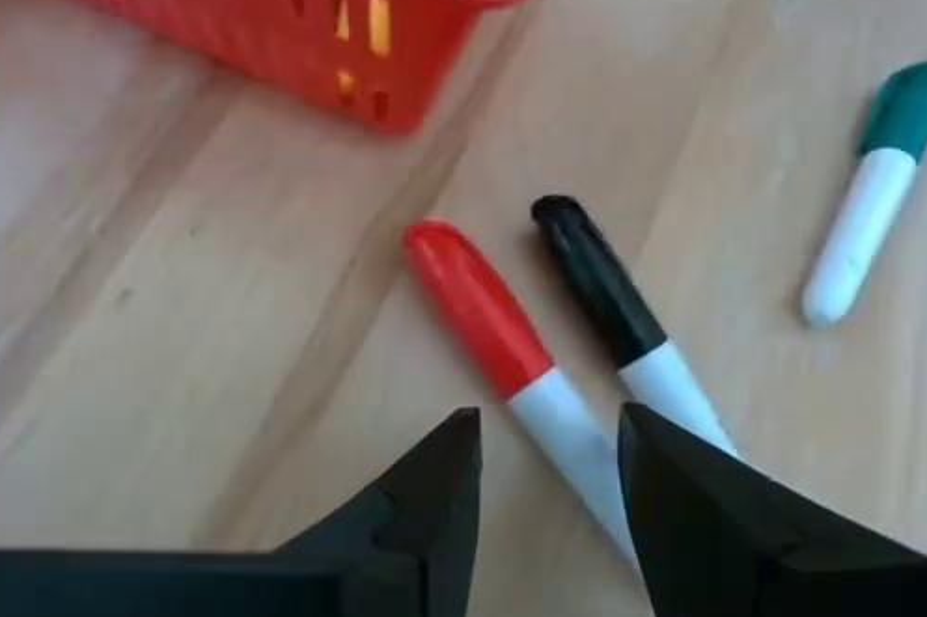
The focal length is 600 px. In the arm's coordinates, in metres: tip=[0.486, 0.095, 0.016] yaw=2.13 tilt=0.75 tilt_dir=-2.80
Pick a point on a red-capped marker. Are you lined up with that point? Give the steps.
Red-capped marker: at (482, 308)
Spot straight below the gripper: (535, 432)
Offset right in the picture ≈ -0.011 m
Offset up in the picture ≈ 0.024 m
Picture right, in the arm's axes = (cos(yaw), sin(yaw)) = (cos(2.13), sin(2.13)) = (-0.531, 0.848)
Picture up, in the arm's axes = (-sin(yaw), cos(yaw)) = (-0.848, -0.531)
Move = offset right × picture right + offset up × picture up = -0.011 × (-0.531, 0.848) + 0.024 × (-0.848, -0.531) = (-0.015, -0.022) m
Target = tip + move = (0.486, 0.095) + (-0.015, -0.022) = (0.471, 0.073) m
Length of the move = √((-0.015)² + (-0.022)²) = 0.027 m
Lined up (within 0.02 m)? 0.027 ≥ 0.02, so no
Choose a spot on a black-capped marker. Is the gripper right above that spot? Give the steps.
Black-capped marker: at (601, 293)
Spot straight below the gripper: (535, 432)
Offset right in the picture ≈ 0.014 m
Offset up in the picture ≈ 0.029 m
Picture right, in the arm's axes = (cos(yaw), sin(yaw)) = (cos(2.13), sin(2.13)) = (-0.531, 0.848)
Picture up, in the arm's axes = (-sin(yaw), cos(yaw)) = (-0.848, -0.531)
Move = offset right × picture right + offset up × picture up = 0.014 × (-0.531, 0.848) + 0.029 × (-0.848, -0.531) = (-0.032, -0.004) m
Target = tip + move = (0.486, 0.095) + (-0.032, -0.004) = (0.454, 0.091) m
Length of the move = √((-0.032)² + (-0.004)²) = 0.032 m
Lined up (within 0.02 m)? 0.032 ≥ 0.02, so no
